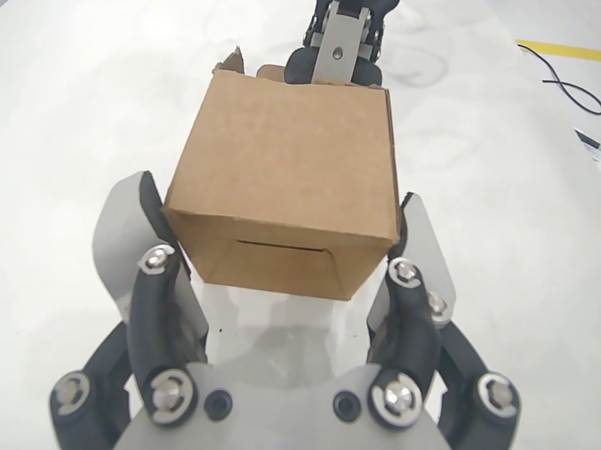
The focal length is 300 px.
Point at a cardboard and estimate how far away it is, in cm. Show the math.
Location: (283, 193)
Opposite edges: (181, 154), (399, 214)
Apparent span = √((399 − 181)² + (214 − 154)²) = 226 px
True span ≈ 7.7 cm
Depth = focal length × true span ÷ apparent span = 300 × 7.7 ÷ 226 = 10.2 cm
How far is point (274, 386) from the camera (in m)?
0.136
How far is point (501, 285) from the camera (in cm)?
16.8
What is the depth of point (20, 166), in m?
0.202
